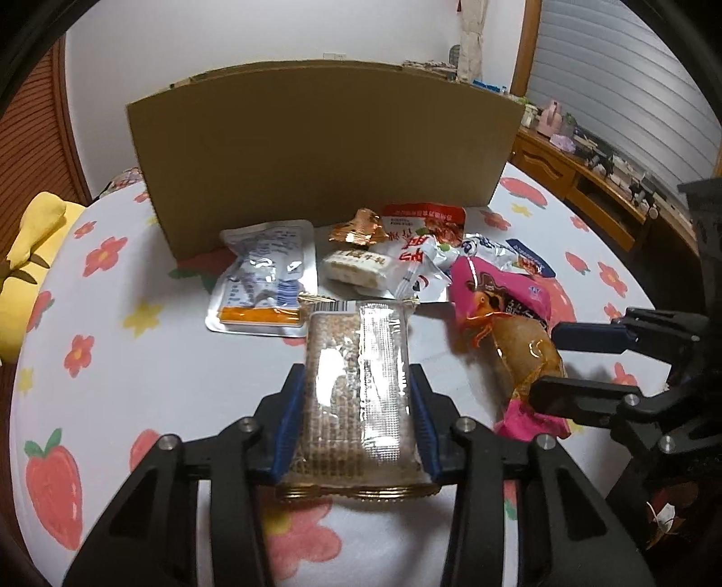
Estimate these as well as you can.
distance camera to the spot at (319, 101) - 5.1 inches
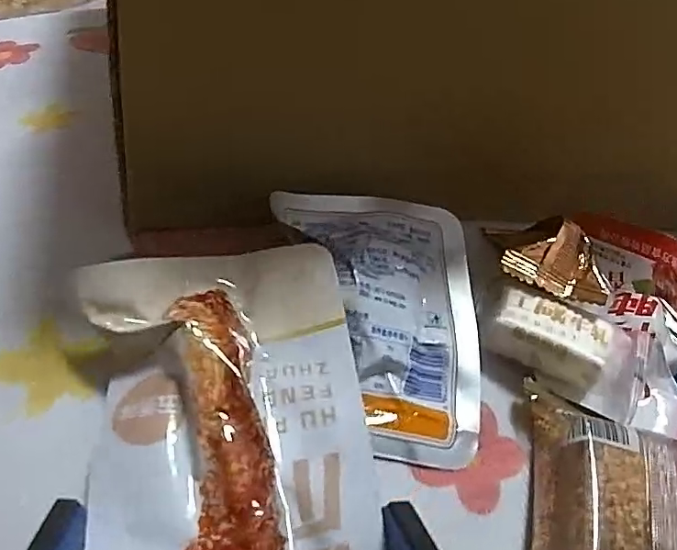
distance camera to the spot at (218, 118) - 5.8 inches
